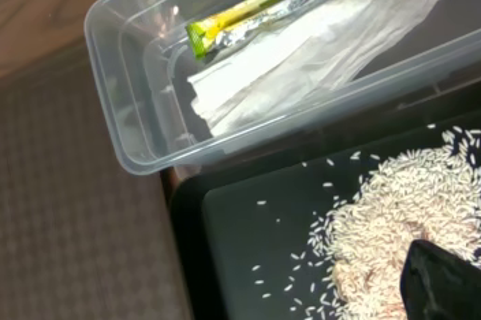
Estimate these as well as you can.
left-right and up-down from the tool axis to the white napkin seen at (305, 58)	right by 10 centimeters, down by 3 centimeters
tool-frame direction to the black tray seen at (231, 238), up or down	down
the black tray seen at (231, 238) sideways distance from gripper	right by 4 centimeters
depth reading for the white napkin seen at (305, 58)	34 centimeters
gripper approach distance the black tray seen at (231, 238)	21 centimeters
